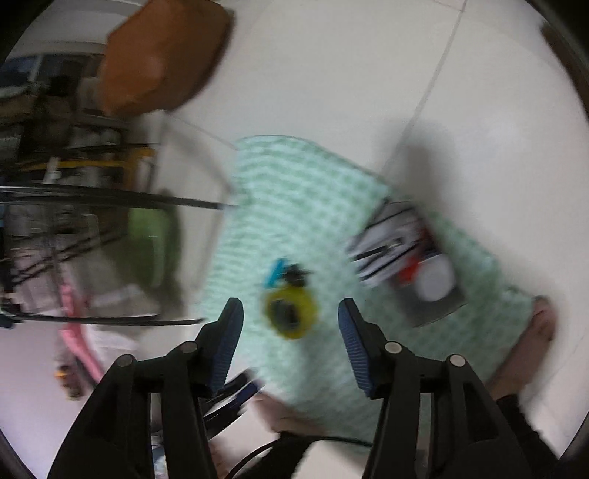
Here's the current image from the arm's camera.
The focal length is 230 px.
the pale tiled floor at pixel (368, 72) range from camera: 0.345 m
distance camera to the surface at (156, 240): 0.829 m
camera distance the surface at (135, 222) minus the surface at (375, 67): 0.454 m
